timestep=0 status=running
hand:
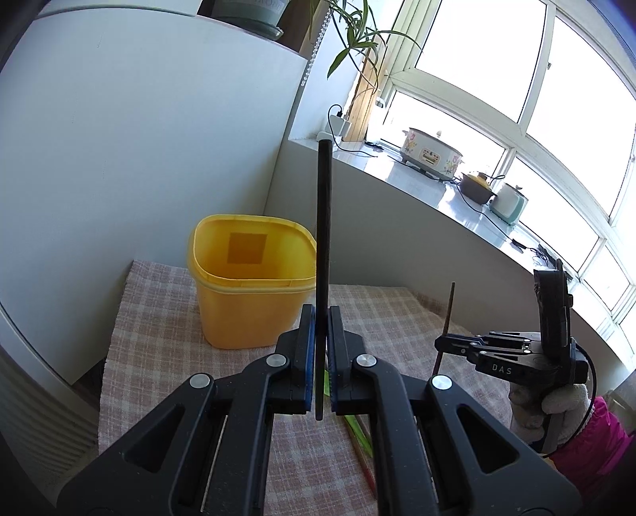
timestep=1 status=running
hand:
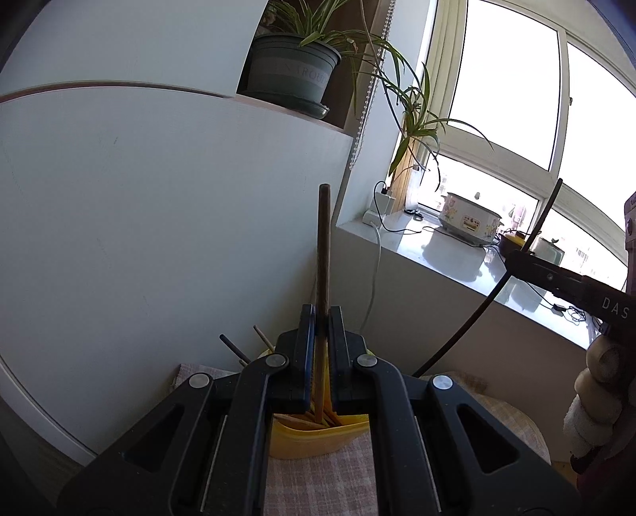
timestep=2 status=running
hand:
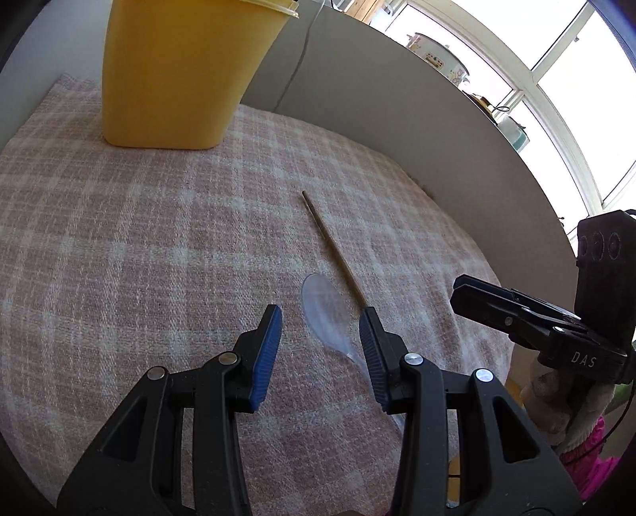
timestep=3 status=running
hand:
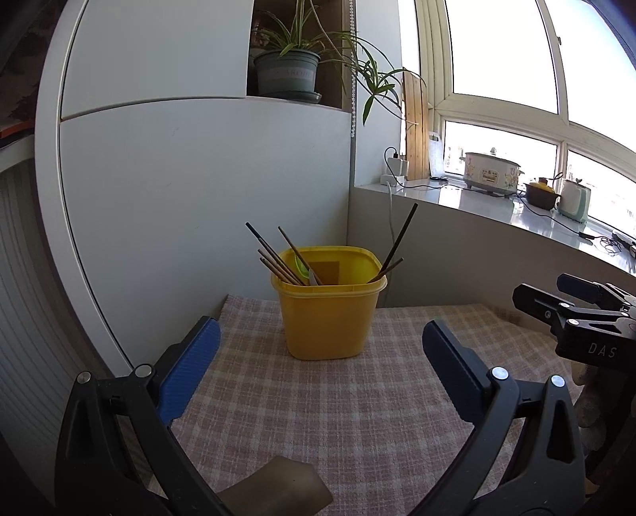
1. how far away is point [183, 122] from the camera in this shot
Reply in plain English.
It's 28 cm away.
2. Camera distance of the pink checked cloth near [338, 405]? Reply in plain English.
27 cm from the camera.
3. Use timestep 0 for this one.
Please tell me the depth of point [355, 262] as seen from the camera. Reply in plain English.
Looks like 58 cm.
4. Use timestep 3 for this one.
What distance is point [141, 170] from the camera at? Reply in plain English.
It's roughly 26 cm from the lens.
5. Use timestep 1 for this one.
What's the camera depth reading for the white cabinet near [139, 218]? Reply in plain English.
18 cm.
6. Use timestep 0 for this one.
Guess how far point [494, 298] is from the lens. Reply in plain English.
Approximately 46 cm.
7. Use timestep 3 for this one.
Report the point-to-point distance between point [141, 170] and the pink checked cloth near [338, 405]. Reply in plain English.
Around 41 cm.
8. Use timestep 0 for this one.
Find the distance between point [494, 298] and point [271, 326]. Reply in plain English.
Estimated: 50 cm.
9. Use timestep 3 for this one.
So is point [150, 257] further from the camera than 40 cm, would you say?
no
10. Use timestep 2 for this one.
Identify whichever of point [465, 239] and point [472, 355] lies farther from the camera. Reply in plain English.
Point [465, 239] is more distant.
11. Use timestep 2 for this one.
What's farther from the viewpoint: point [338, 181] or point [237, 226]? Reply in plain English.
I'd go with point [338, 181].
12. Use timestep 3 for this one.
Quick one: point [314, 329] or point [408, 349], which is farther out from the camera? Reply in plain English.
Point [408, 349].
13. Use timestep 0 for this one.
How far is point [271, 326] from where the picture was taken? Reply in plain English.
I'd say 27 cm.
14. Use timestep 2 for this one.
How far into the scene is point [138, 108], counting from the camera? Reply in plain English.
Point [138, 108] sits about 12 cm away.
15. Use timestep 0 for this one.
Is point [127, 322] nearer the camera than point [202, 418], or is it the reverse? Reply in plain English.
Point [202, 418].
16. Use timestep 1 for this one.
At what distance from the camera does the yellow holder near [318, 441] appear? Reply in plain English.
Looks like 18 cm.
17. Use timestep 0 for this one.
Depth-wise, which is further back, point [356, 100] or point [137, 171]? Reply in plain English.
Probably point [356, 100].
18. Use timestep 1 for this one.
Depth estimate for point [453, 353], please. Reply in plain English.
Around 45 cm.
